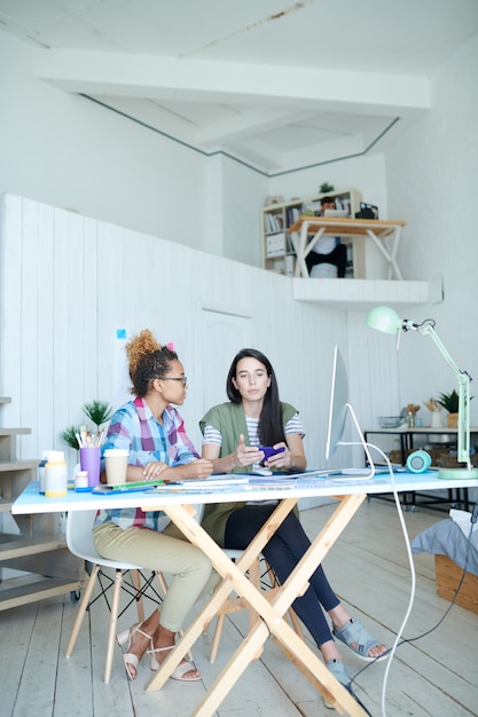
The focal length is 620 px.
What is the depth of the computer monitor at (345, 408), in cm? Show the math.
Edges: (335, 345), (372, 476)
Physical span ≈ 39.0 cm
Apparent span = √((372 − 335)² + (476 − 345)²) = 136 px
Distance = focal length × physical span ÷ apparent span = 620 × 39.0 ÷ 136 = 177.8 cm
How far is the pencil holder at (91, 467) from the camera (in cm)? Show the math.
Edges: (90, 447), (90, 487)
Physical span ≈ 12.5 cm
Apparent span = 487 − 447 = 40 px
Distance = focal length × physical span ÷ apparent span = 620 × 12.5 ÷ 40 = 193.8 cm
